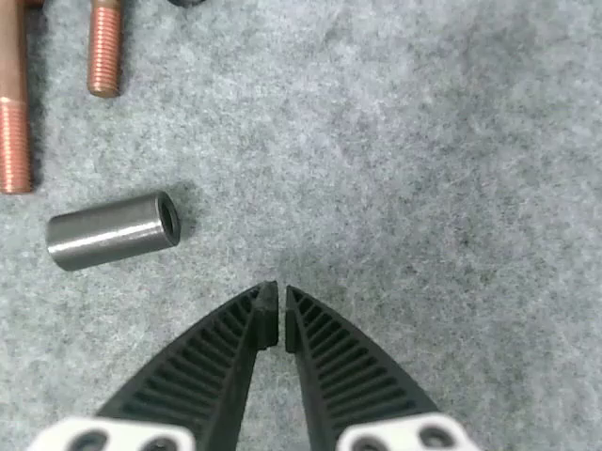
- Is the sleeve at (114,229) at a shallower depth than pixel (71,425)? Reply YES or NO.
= NO
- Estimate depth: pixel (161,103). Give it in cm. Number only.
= 14.3
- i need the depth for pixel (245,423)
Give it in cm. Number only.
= 13.3
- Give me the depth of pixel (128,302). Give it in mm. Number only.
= 138
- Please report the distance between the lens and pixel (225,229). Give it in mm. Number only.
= 139
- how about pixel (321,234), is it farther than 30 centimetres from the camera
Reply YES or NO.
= NO
